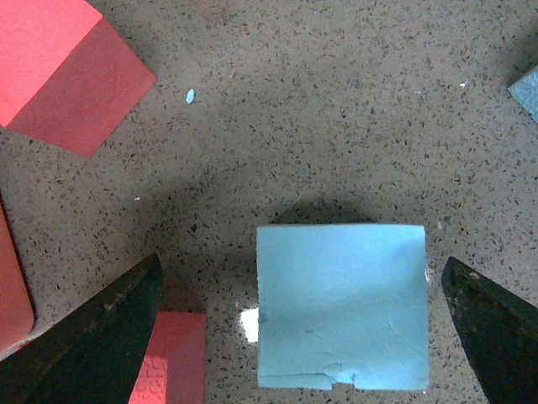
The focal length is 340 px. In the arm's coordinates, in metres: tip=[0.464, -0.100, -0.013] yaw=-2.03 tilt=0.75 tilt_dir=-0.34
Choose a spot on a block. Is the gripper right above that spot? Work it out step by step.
Block: pixel (340, 307)
Spot straight below the gripper: (301, 269)
Error right in the image ≈ 0.013 m
Error up in the image ≈ -0.013 m
Image right, in the arm's axes = (cos(yaw), sin(yaw)) = (cos(-2.03), sin(-2.03)) = (-0.443, -0.896)
Image up, in the arm's axes = (-sin(yaw), cos(yaw)) = (0.896, -0.443)
Move = error right × image right + error up × image up = 0.013 × (-0.443, -0.896) + (-0.013) × (0.896, -0.443) = (-0.017, -0.006) m
New position = tip + move = (0.464, -0.100) + (-0.017, -0.006) = (0.447, -0.106) m
Distance to move = √((-0.017)² + (-0.006)²) = 0.018 m
Lined up (within 0.02 m)? 0.018 < 0.02, so yes
